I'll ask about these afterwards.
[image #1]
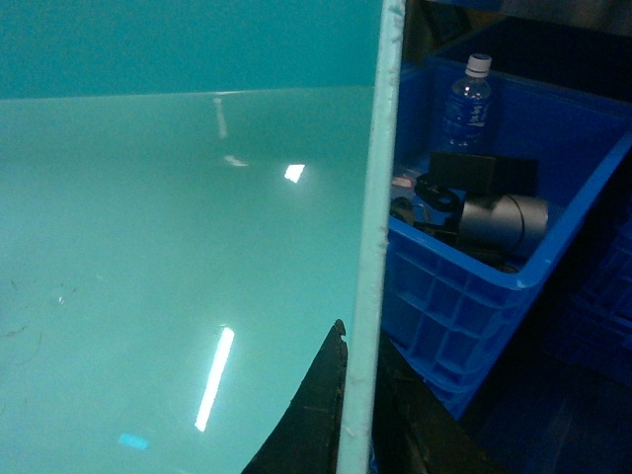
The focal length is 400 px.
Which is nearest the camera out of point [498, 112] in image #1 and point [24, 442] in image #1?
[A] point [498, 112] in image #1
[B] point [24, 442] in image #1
B
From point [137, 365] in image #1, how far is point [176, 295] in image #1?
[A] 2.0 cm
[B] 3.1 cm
B
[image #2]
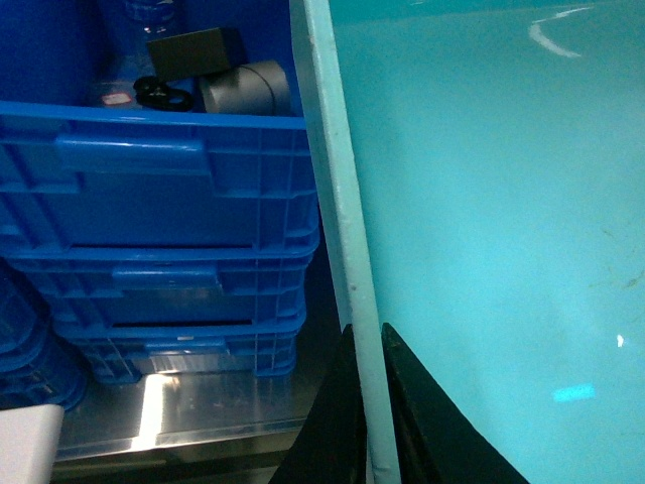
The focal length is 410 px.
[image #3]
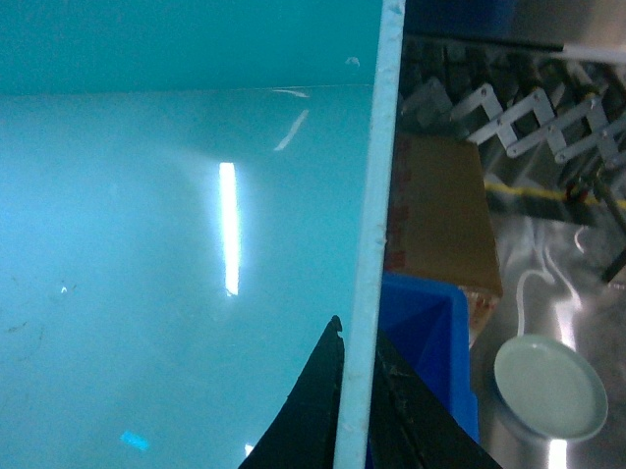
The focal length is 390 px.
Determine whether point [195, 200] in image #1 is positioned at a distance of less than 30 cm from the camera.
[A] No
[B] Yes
B
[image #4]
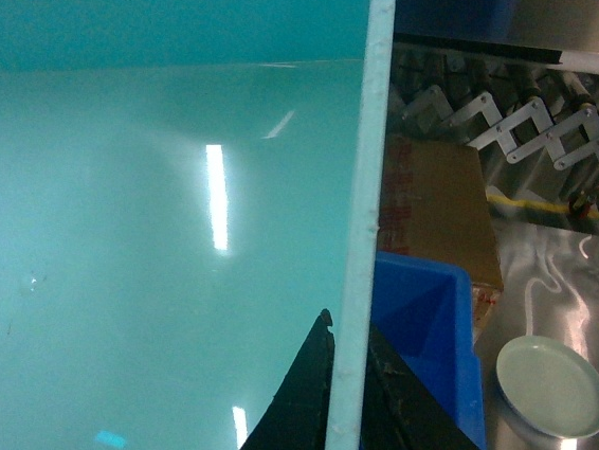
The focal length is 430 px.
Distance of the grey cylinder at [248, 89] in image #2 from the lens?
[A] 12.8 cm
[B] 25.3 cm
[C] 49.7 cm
C
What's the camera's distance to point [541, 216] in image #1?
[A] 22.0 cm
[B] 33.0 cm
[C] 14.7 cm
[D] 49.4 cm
D
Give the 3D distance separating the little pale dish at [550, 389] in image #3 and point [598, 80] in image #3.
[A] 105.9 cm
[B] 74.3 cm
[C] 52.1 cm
B
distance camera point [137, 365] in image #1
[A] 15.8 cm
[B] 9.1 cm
A
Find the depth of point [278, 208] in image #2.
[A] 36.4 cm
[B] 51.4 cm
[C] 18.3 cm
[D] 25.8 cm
A
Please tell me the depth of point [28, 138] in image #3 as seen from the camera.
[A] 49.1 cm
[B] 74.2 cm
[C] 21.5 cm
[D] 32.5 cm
C
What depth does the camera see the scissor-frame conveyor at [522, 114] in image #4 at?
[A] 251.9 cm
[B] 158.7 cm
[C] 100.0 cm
C
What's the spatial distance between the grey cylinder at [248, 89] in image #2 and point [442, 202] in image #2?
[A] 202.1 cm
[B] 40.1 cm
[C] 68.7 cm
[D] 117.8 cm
B
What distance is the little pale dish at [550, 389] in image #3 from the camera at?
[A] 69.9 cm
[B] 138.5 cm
A
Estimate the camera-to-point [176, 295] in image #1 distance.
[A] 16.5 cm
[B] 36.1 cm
A
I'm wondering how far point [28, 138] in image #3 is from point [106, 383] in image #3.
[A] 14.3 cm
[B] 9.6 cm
A
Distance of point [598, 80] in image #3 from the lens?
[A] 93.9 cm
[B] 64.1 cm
A
